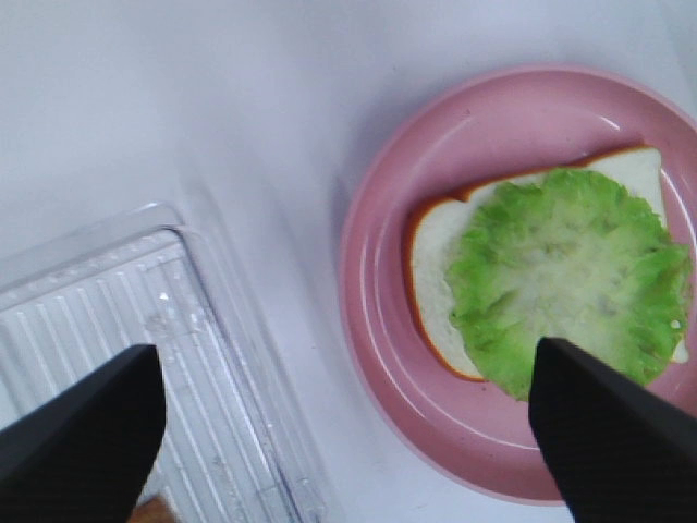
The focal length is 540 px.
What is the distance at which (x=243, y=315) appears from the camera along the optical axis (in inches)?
11.15

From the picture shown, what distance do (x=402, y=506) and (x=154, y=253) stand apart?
18.9 cm

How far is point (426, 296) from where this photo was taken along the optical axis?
0.27 m

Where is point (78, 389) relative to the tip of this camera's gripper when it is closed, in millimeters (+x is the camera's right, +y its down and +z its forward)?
(-47, -5, -25)

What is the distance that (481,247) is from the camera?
0.858 ft

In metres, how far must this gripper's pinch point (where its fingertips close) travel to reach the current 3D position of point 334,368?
0.17

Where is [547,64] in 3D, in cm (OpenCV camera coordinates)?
(9.5, -8.1, 25.5)

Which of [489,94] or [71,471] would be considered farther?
[489,94]

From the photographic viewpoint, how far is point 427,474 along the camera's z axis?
29.3 centimetres

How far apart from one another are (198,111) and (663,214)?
240 millimetres

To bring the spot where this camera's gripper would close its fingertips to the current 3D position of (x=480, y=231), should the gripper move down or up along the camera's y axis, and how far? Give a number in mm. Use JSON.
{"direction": "up", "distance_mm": 35}

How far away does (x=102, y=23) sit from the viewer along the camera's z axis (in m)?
0.27

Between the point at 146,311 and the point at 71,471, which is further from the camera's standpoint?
the point at 146,311

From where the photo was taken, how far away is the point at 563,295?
0.868 feet

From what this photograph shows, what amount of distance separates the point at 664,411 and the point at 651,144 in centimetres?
22.7

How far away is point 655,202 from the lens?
266 mm

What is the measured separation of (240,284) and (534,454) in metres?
0.18

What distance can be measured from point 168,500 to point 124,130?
0.19 meters

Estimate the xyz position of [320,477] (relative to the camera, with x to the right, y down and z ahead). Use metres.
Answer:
(-0.014, 0.128, 0.290)

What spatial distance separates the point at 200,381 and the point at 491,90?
0.21 m

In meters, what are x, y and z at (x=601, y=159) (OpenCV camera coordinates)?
(0.126, -0.039, 0.267)

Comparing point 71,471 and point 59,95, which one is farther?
point 59,95

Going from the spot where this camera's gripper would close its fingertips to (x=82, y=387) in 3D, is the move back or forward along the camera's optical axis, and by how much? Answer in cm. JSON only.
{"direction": "back", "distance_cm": 2.5}

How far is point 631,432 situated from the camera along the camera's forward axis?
0.279ft

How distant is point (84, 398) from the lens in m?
0.09
